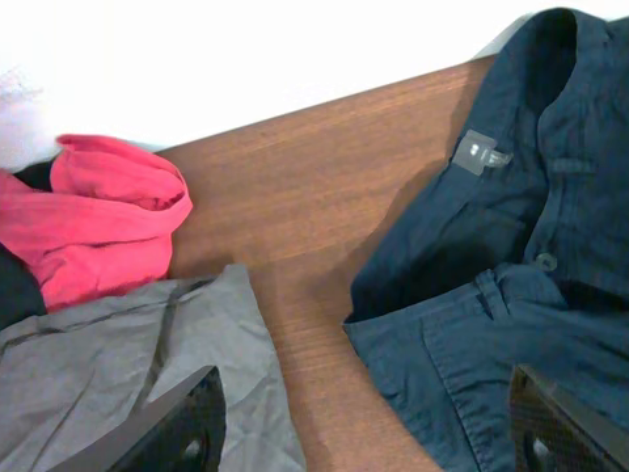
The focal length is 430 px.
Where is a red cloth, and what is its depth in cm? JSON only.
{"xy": [87, 231], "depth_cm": 39.2}
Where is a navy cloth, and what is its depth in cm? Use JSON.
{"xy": [585, 262], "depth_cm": 35.1}
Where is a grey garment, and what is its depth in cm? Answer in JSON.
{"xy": [51, 379], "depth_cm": 34.5}
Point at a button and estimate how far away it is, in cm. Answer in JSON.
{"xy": [544, 261], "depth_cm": 35.1}
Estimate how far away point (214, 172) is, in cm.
43.0
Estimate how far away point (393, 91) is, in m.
0.433
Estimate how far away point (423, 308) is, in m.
0.337
